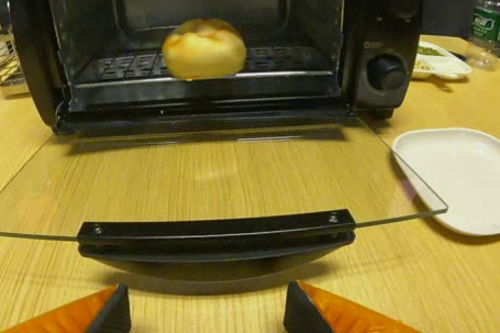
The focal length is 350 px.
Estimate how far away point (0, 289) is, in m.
0.169
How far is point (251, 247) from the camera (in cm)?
15.8
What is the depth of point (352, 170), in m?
0.252
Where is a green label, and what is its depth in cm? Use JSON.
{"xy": [486, 28], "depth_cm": 37.8}
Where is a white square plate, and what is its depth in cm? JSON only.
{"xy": [475, 180], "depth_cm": 22.4}
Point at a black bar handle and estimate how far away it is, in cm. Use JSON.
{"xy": [217, 231], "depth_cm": 15.5}
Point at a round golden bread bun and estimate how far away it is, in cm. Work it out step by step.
Location: (203, 48)
Edges: (162, 53), (245, 45)
Size in the image = sqrt((245 - 162)^2 + (53 - 45)^2) = 83 px
Real size: about 6.5 cm
Depth = focal length * real size / size in the image = 350 * 6.5 / 83 = 27.4 cm
